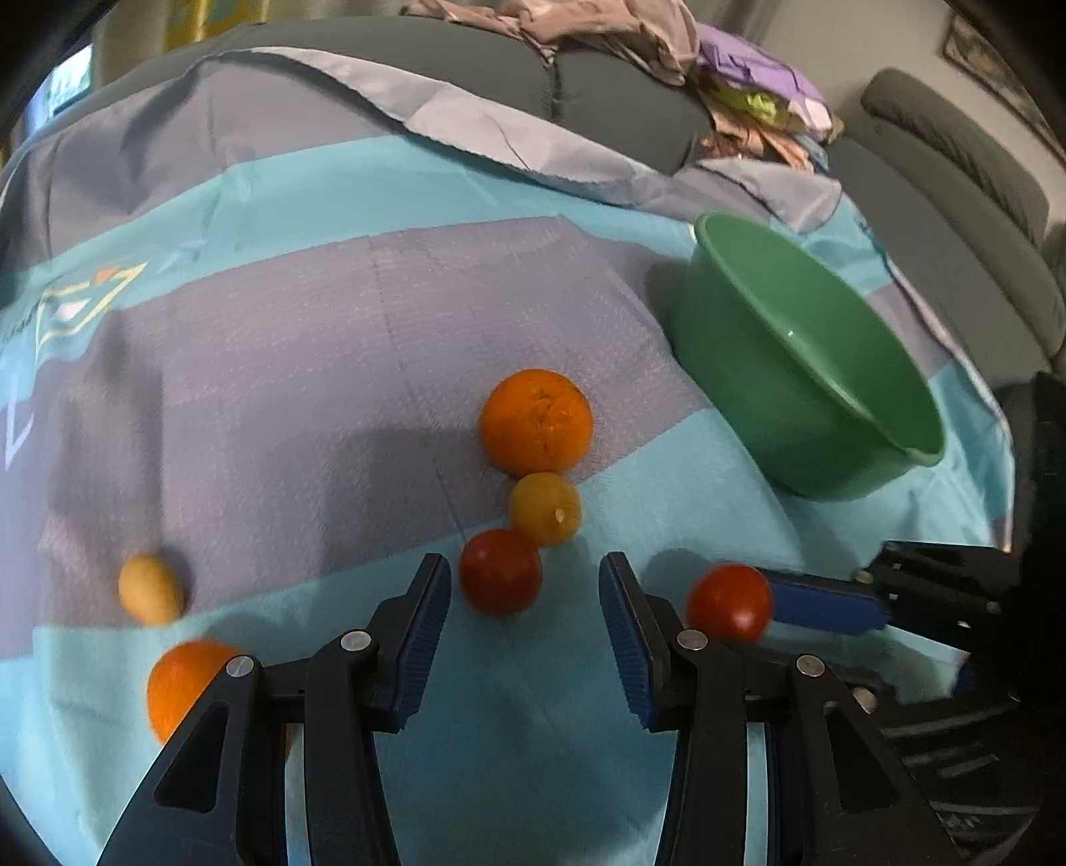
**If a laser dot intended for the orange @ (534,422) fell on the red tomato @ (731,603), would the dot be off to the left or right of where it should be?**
right

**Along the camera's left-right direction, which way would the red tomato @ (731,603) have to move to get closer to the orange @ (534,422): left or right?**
left

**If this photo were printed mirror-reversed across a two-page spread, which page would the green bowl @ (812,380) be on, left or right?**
left

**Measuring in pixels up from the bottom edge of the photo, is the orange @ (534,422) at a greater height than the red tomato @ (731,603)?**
yes

